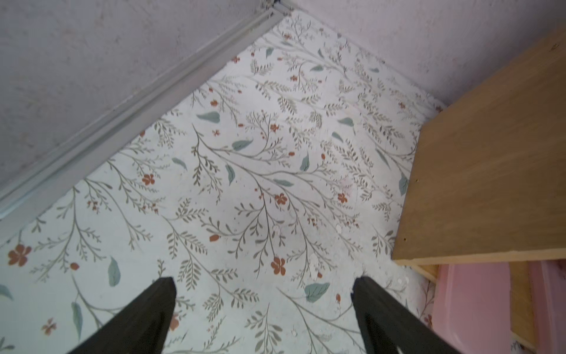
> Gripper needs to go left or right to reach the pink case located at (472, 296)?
Right.
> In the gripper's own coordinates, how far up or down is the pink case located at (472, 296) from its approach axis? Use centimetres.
13.9 centimetres down.
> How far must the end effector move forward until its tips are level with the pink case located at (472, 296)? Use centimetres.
8.6 centimetres.
